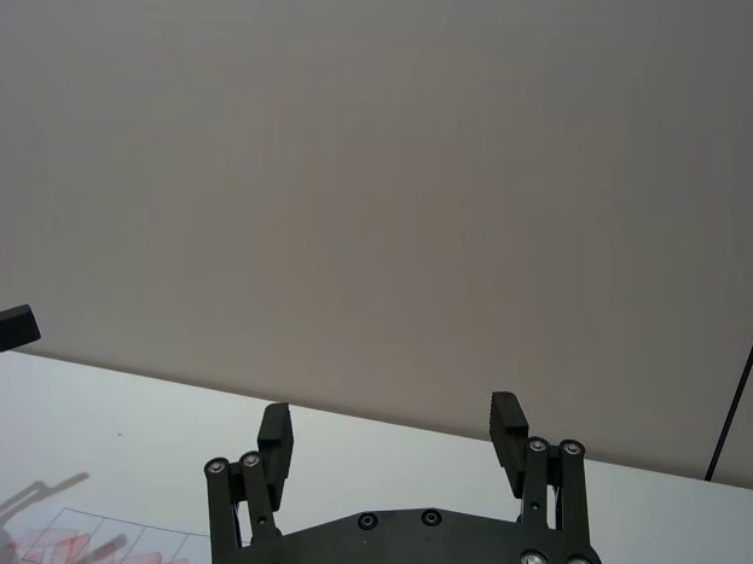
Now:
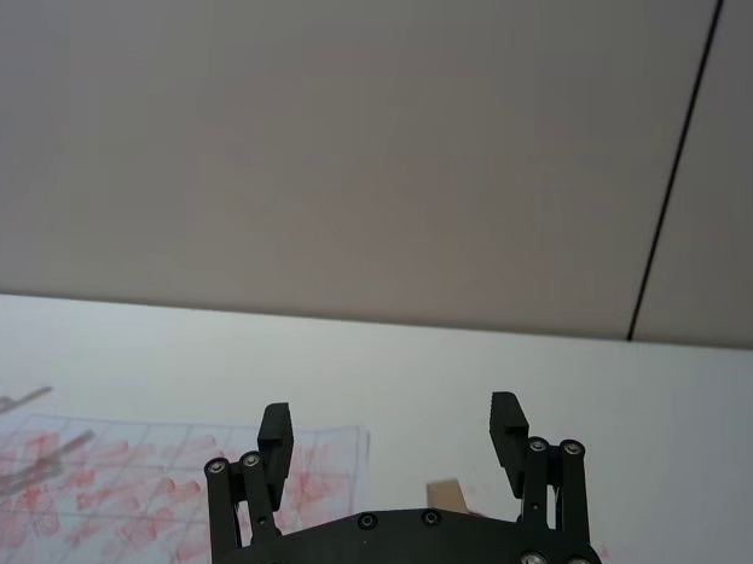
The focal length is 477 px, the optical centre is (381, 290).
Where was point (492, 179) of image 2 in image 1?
[568, 300]
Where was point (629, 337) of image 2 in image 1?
[707, 478]
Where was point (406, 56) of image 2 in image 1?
[491, 173]
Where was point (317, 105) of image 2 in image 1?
[393, 212]
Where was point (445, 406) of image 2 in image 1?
hidden
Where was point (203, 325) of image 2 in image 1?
[248, 417]
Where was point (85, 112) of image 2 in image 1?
[162, 197]
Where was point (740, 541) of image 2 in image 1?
out of view
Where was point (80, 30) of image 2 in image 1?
[172, 124]
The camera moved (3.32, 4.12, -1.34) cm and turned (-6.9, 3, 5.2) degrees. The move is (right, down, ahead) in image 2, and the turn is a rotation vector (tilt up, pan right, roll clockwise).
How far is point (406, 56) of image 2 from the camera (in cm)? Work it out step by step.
Match in image 1: (491, 173)
Lens distortion: small
Corrected for the turn = (491, 173) rotated by (6.9, -3, -5.2) degrees = (455, 103)
Disparity in x = 455 − 406 = 49 px
Pixels from centre = 455 − 381 = 74 px
Depth = (focal length × move right − pixels from centre × move ahead) / disparity = (477 × 3.32 − 74 × (-1.34)) / 49 = (1583.64 − (-99.16)) / 49 = 1682.8 / 49 = 34.3 cm
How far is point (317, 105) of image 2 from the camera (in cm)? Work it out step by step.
Match in image 1: (393, 212)
Lens distortion: small
Corrected for the turn = (393, 212) rotated by (6.9, -3, -5.2) degrees = (358, 152)
Disparity in y = 152 − 105 = 47 px
Pixels from centre = 152 − 290 = -138 px
Depth = (focal length × move down − pixels from centre × move ahead) / disparity = (477 × 4.12 − (-138) × (-1.34)) / 47 = (1965.24 − 184.92) / 47 = 1780.32 / 47 = 37.9 cm
